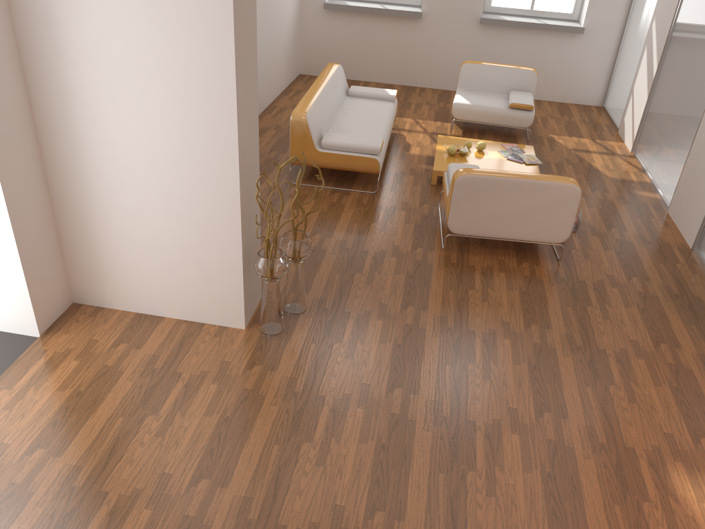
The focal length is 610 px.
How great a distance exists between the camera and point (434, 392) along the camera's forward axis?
11.0 feet

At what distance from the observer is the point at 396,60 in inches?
337

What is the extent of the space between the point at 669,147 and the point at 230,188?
14.8ft

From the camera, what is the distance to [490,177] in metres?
4.33

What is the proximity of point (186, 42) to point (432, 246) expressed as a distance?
2505 mm

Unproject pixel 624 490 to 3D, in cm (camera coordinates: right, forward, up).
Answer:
(127, 286, -106)

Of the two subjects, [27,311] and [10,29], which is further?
[27,311]

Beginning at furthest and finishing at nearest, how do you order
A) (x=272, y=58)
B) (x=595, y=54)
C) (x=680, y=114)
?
(x=595, y=54), (x=272, y=58), (x=680, y=114)

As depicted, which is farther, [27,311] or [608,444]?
[27,311]

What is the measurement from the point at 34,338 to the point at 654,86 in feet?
21.0

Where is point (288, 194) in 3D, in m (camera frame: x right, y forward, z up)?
(-0.56, 5.38, 0.62)

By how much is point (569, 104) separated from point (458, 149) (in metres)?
3.19

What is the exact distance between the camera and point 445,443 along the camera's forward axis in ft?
9.99

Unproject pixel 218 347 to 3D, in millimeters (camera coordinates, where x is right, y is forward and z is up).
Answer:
(-781, 3559, -484)

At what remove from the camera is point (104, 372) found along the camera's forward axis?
3.32 metres

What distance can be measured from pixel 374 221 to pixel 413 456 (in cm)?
245

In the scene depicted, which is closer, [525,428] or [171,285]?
[525,428]

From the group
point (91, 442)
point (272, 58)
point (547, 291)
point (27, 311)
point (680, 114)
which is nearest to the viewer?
point (91, 442)

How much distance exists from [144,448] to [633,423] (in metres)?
2.50

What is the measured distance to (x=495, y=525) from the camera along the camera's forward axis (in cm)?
266

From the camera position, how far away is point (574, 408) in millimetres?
3309

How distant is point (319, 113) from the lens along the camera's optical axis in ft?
18.5

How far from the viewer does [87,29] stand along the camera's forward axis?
293cm
